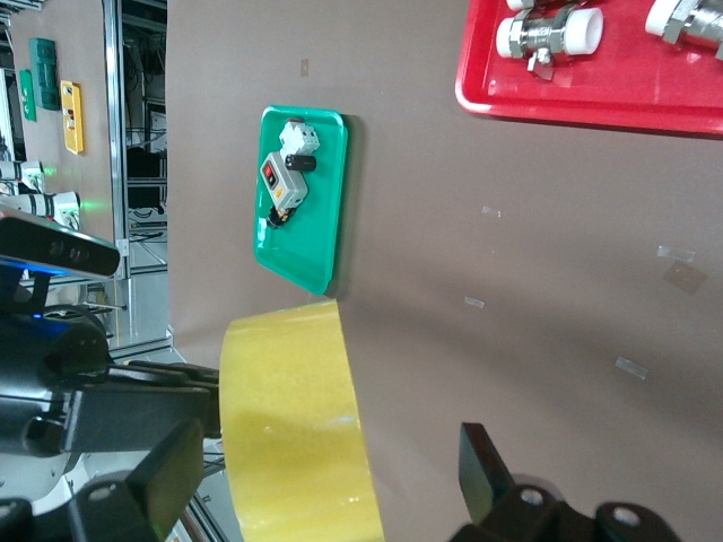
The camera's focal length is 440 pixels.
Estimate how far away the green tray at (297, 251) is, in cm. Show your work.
Real span: about 32.8 cm
Opposite edges: (289, 279), (306, 109)
Span in pixels = sqrt((306 - 289)^2 + (279 - 109)^2) = 171 px
Distance from the camera = focal length * real span / span in pixels = 440 * 32.8 / 171 = 84.4 cm
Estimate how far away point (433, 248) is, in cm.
65.4
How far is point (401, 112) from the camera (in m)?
0.67
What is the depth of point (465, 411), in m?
0.65
